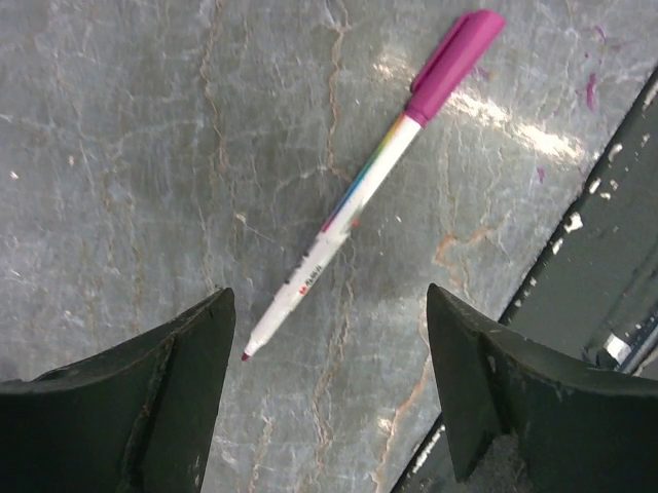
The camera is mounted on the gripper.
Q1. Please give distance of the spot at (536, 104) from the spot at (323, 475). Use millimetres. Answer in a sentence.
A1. A straight line from the spot at (536, 104) to the spot at (323, 475) would be 202 millimetres long.

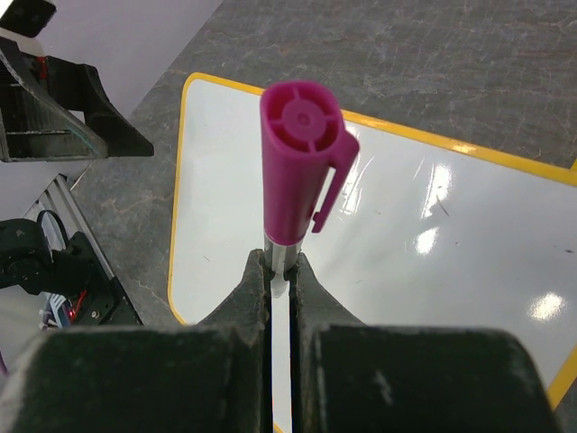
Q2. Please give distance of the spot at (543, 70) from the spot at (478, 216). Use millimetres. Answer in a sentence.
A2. A straight line from the spot at (543, 70) to the spot at (478, 216) would be 278 millimetres long.

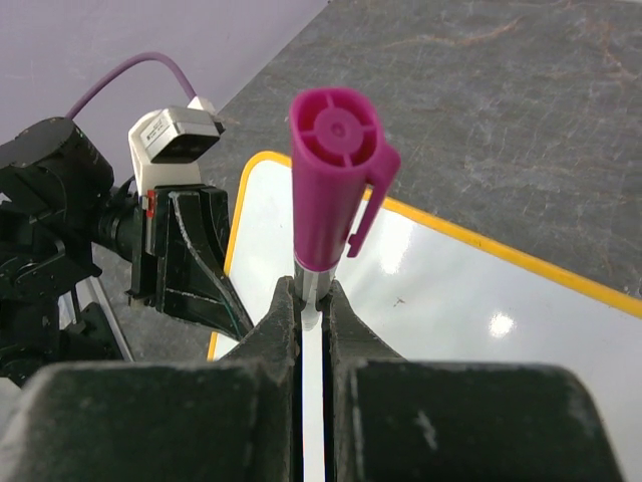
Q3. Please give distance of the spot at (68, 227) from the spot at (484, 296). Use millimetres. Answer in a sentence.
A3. A straight line from the spot at (68, 227) to the spot at (484, 296) would be 318 millimetres long.

